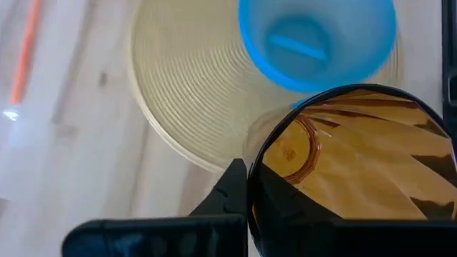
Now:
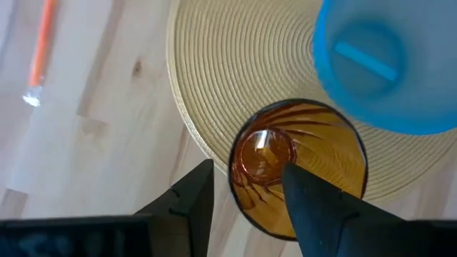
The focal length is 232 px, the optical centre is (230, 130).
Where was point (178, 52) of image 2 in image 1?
[137, 61]
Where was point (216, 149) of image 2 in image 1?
[176, 138]
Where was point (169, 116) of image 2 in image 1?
[132, 114]
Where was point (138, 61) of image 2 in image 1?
[104, 73]
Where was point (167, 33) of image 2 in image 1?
[126, 48]
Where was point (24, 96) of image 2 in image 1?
[5, 111]
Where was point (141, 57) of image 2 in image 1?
[105, 69]
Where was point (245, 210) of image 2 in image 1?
moved
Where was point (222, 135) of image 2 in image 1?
[180, 125]
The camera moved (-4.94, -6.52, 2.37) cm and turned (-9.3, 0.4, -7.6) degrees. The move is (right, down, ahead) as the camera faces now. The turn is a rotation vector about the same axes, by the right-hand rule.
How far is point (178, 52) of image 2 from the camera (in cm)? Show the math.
Match in image 1: (137, 61)
Lens distortion: small
With the camera's turn undone = (137, 61) rotated by (9.3, -0.4, 7.6) degrees = (142, 4)
Shift in y = 4 - 52 = -48 px
Pixels from centre = 4 - 130 = -126 px
Depth = (focal length * move down - pixels from centre * move ahead) / shift = (232 * (-6.52) - (-126) * 2.37) / (-48) = (-1512.64 - (-298.62)) / (-48) = -1214.02 / (-48) = 25.3 cm
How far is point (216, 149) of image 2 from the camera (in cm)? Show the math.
Match in image 1: (176, 138)
Lens distortion: small
With the camera's turn undone = (176, 138) rotated by (9.3, -0.4, 7.6) degrees = (176, 93)
Shift in y = 93 - 149 = -56 px
Pixels from centre = 93 - 130 = -37 px
Depth = (focal length * move down - pixels from centre * move ahead) / shift = (232 * (-6.52) - (-37) * 2.37) / (-56) = (-1512.64 - (-87.69)) / (-56) = -1424.95 / (-56) = 25.4 cm
